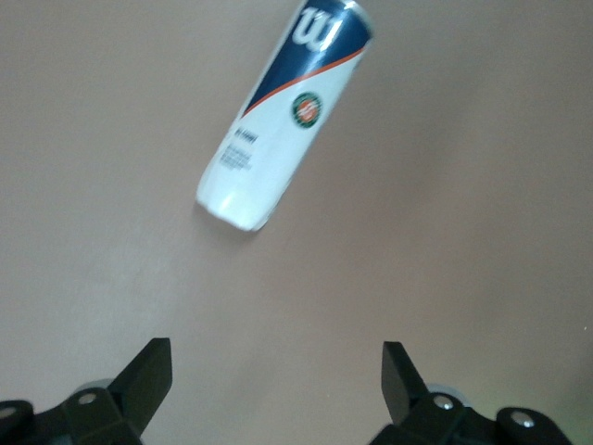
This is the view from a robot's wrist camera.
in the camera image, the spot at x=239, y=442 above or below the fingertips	below
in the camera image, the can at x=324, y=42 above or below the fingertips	above
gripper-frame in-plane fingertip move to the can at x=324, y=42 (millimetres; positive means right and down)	(31, -203)
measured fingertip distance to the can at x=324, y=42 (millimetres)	256
